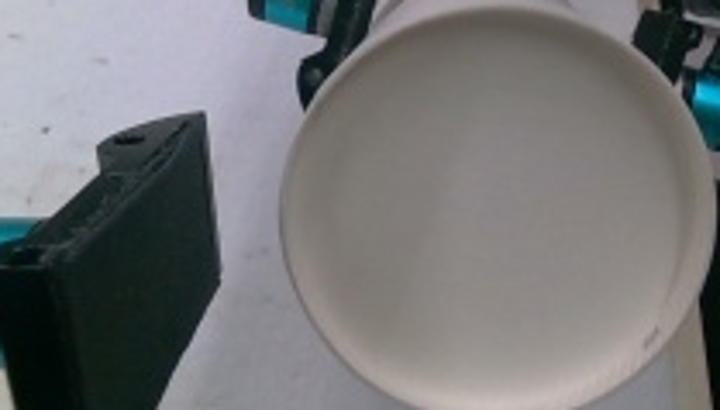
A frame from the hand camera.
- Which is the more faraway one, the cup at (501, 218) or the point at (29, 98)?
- That's the point at (29, 98).
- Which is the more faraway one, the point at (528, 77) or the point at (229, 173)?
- That's the point at (229, 173).
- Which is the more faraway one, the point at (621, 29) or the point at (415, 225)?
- That's the point at (621, 29).
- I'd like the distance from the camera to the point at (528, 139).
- It's 3.3 inches away.
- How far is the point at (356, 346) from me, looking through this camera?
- 3.6 inches, roughly.
